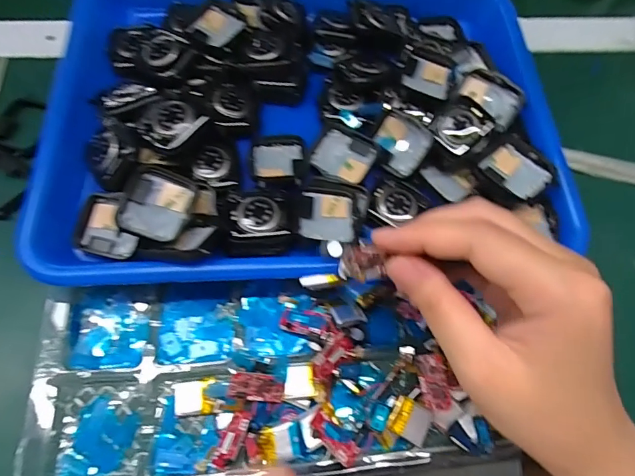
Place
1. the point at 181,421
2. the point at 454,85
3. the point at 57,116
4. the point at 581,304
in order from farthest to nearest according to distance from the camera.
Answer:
the point at 454,85
the point at 57,116
the point at 181,421
the point at 581,304

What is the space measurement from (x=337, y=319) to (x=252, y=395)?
0.203 ft

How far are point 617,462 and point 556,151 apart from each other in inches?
7.35

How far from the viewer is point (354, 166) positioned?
0.29 metres

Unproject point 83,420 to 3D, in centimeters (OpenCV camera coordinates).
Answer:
(-12.6, 9.8, 24.0)

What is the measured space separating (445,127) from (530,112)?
6.9 cm

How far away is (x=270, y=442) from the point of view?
0.23 metres

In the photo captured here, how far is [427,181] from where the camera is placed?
0.931 feet

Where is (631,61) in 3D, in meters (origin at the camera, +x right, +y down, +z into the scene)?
(0.274, -0.154, 0.370)

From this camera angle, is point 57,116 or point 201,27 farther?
point 201,27

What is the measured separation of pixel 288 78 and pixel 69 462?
25.7cm

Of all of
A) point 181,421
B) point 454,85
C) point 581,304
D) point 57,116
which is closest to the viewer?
point 581,304

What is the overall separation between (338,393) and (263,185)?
0.419 ft

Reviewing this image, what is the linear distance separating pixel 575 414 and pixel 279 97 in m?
0.24

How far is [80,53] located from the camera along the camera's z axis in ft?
0.94

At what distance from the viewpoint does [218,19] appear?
306mm

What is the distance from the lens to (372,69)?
30.2 centimetres

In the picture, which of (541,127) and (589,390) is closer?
(589,390)

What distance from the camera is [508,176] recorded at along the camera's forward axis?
26.9cm

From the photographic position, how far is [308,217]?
0.857 ft

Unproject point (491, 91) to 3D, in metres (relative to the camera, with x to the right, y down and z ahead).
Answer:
(0.120, -0.101, 0.294)

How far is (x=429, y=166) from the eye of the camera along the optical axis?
0.29 metres

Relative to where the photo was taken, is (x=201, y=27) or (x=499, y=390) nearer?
(x=499, y=390)
